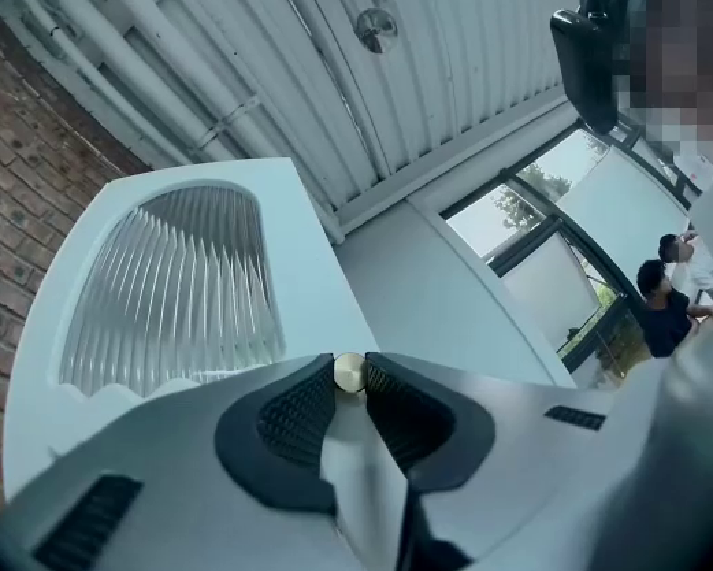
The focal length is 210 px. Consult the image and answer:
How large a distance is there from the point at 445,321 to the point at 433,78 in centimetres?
160.4

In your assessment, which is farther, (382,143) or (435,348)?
(382,143)

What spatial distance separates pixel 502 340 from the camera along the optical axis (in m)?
0.98

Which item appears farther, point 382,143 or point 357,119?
point 382,143

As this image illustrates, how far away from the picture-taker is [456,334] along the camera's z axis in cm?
108.6

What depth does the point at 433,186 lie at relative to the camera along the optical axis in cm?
149.6

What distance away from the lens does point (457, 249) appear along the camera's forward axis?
1260 millimetres

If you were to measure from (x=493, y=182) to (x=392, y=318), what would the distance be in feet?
5.28

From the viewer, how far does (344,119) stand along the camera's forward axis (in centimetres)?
106.8

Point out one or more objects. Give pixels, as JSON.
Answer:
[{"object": "ribbed glass panel", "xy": [171, 273]}]

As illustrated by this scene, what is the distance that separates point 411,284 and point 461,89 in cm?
154.4

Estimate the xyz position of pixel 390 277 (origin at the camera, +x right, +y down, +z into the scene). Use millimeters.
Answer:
(226, -52, 1362)

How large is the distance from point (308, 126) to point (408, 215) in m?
0.94

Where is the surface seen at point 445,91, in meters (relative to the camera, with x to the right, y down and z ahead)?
(0.685, -1.385, 1.066)

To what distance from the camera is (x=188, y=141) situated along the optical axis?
1.808 feet

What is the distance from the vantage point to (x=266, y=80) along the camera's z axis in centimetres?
70.1

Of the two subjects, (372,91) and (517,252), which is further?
(517,252)

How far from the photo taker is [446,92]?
42.52 inches
